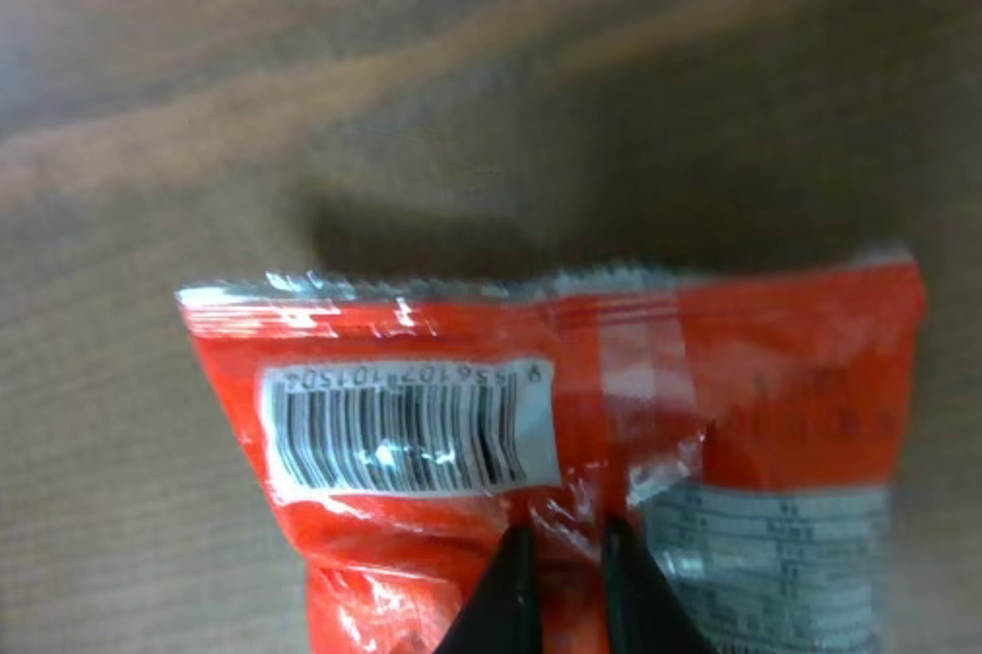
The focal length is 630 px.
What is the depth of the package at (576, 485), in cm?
9.7
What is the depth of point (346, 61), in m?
0.110
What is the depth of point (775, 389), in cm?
9.1
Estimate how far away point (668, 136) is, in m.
0.103
